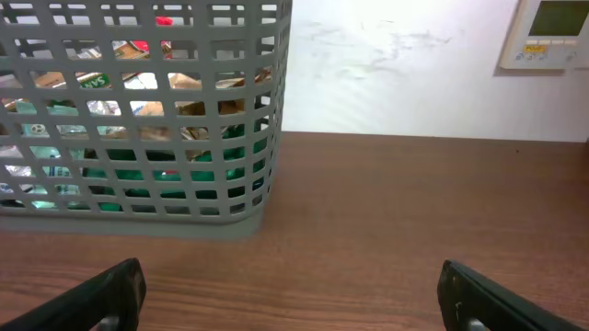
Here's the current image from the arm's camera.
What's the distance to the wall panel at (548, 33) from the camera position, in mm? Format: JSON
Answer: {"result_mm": 492}
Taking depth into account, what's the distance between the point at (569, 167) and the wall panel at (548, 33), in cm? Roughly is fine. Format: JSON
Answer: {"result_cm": 23}
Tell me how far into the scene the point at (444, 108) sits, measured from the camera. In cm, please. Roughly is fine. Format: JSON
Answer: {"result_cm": 58}
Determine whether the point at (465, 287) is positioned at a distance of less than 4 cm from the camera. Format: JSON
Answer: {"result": false}
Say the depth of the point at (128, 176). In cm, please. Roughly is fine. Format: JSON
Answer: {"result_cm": 29}
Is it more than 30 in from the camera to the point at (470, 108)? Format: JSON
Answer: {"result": false}
